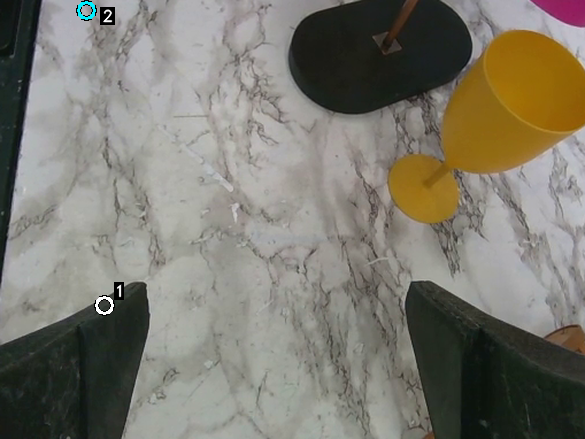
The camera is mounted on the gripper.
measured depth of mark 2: 44.0 cm
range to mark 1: 12.0 cm
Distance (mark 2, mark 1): 41.7 cm
